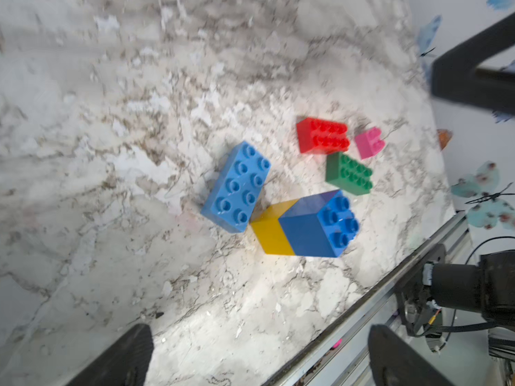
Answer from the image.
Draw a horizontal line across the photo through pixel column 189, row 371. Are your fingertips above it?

yes

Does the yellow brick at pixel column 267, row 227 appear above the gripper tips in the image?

yes

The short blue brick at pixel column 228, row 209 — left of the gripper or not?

yes

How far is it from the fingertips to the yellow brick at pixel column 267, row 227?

about 9.6 cm

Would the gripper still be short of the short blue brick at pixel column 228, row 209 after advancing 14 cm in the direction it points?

no

